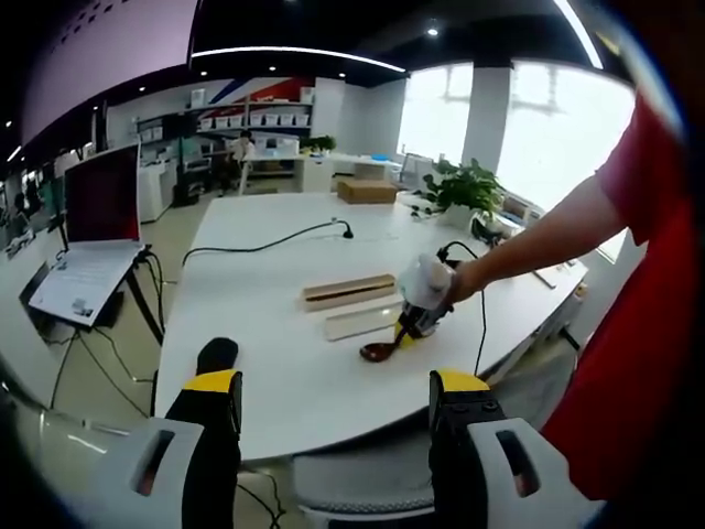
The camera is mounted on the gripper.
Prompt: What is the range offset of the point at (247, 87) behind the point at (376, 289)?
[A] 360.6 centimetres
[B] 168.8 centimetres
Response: [A]

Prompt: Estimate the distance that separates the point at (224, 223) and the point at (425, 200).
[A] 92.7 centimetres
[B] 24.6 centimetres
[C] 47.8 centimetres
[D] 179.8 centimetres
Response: [A]

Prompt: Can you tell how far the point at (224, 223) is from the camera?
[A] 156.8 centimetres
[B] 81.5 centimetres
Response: [B]

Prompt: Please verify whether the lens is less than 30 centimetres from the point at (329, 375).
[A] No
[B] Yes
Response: [A]

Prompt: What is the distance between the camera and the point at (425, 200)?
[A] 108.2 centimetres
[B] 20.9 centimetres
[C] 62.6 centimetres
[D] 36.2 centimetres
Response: [A]

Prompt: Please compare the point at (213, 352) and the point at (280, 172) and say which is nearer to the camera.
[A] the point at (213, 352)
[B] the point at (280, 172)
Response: [A]

